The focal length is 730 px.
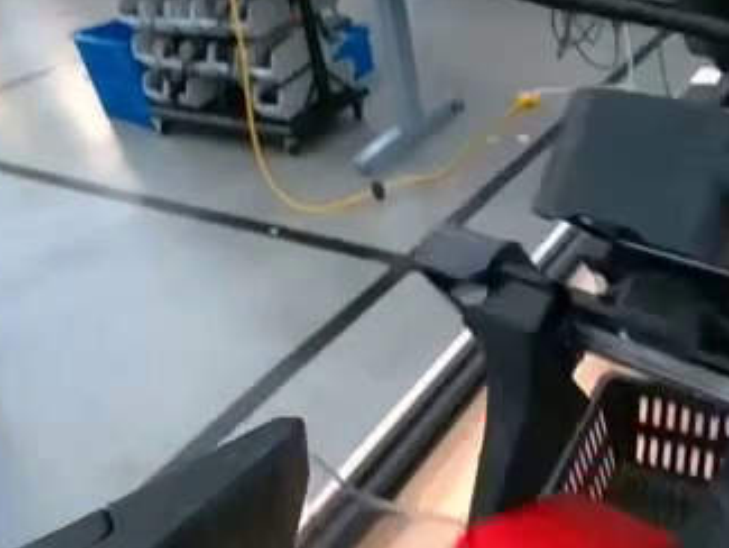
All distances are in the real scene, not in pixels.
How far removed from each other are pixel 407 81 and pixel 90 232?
1.309 m

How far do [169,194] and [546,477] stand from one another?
2.869m

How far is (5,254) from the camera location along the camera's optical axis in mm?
2760

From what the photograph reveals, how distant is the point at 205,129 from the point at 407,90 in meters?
0.987

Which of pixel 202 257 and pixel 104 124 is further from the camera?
pixel 104 124

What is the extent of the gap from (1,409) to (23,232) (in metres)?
1.065

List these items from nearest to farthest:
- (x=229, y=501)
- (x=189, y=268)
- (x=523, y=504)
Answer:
(x=229, y=501) → (x=523, y=504) → (x=189, y=268)

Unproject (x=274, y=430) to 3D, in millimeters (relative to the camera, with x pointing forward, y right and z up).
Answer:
(102, -12, -22)

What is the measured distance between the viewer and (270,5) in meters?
2.864

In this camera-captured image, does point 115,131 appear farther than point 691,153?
Yes

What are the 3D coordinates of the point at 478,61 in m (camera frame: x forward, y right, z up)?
(3.660, 0.581, 1.053)

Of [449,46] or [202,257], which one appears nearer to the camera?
[202,257]

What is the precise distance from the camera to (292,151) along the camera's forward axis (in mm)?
3085

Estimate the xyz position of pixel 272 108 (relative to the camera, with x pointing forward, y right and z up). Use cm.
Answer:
(300.1, -34.6, 64.3)

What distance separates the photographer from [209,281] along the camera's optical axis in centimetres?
233.6

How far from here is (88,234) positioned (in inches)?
109.04

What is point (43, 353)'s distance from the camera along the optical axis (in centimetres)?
216.8

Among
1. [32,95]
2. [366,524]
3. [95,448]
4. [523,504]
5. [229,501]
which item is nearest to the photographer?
[229,501]

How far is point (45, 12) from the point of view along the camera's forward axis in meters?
5.649

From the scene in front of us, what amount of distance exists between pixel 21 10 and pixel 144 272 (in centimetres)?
410.7

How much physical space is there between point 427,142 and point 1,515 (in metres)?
1.962

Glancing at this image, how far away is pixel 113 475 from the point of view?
169.5 cm

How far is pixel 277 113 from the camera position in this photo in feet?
9.839
